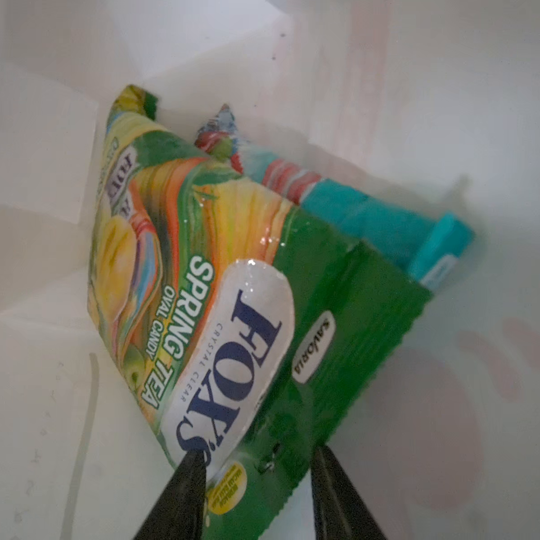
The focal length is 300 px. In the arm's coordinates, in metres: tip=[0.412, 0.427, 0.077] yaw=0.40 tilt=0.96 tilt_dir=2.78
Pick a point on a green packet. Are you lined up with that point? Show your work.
Green packet: at (252, 313)
Where the gripper would land if lowered vertically: (253, 463)
Error right in the picture ≈ 0.008 m
Error up in the picture ≈ 0.042 m
Picture right, in the arm's axes = (cos(yaw), sin(yaw)) = (cos(0.40), sin(0.40)) = (0.921, 0.389)
Picture up, in the arm's axes = (-sin(yaw), cos(yaw)) = (-0.389, 0.921)
Move = error right × picture right + error up × picture up = 0.008 × (0.921, 0.389) + 0.042 × (-0.389, 0.921) = (-0.009, 0.042) m
Goal = tip + move = (0.412, 0.427) + (-0.009, 0.042) = (0.403, 0.469) m
Distance to move = √((-0.009)² + 0.042²) = 0.043 m
Lined up (within 0.02 m)? 0.043 ≥ 0.02, so no
